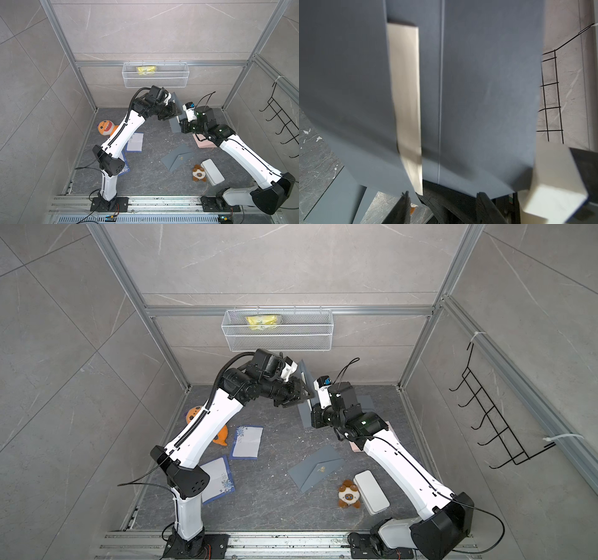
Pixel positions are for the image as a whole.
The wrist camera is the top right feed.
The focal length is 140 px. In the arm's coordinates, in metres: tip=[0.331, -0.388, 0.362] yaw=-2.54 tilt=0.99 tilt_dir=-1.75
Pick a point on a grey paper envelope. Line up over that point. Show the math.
Grey paper envelope: pixel (482, 88)
Where the gripper would land: (333, 163)
Error right in the picture ≈ -0.025 m (as if seen from straight overhead; perspective puts the point's pixel right of the landing spot)
Error up in the picture ≈ 0.056 m
Picture right, in the arm's axes = (cos(yaw), sin(yaw)) = (cos(-2.54), sin(-2.54)) = (-0.824, -0.566)
Picture up, in the arm's axes = (-sin(yaw), cos(yaw)) = (0.566, -0.824)
Move = error right × picture right + error up × picture up = -0.025 × (-0.824, -0.566) + 0.056 × (0.566, -0.824) = (0.052, -0.032) m
Goal = tip + move = (0.331, -0.388) + (0.052, -0.032) = (0.383, -0.420) m
Distance to move = √(0.052² + (-0.032)²) = 0.061 m
Lined up to begin with (within 0.02 m)? 0.061 ≥ 0.02, so no
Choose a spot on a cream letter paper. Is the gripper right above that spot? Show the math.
Cream letter paper: pixel (405, 88)
Where the gripper would land: (333, 163)
Error right in the picture ≈ -0.041 m (as if seen from straight overhead; perspective puts the point's pixel right of the landing spot)
Error up in the picture ≈ 0.059 m
Picture right, in the arm's axes = (cos(yaw), sin(yaw)) = (cos(-2.54), sin(-2.54)) = (-0.824, -0.566)
Picture up, in the arm's axes = (-sin(yaw), cos(yaw)) = (0.566, -0.824)
Move = error right × picture right + error up × picture up = -0.041 × (-0.824, -0.566) + 0.059 × (0.566, -0.824) = (0.067, -0.025) m
Goal = tip + move = (0.331, -0.388) + (0.067, -0.025) = (0.398, -0.413) m
Distance to move = √(0.067² + (-0.025)²) = 0.072 m
Lined up (within 0.02 m)? 0.072 ≥ 0.02, so no
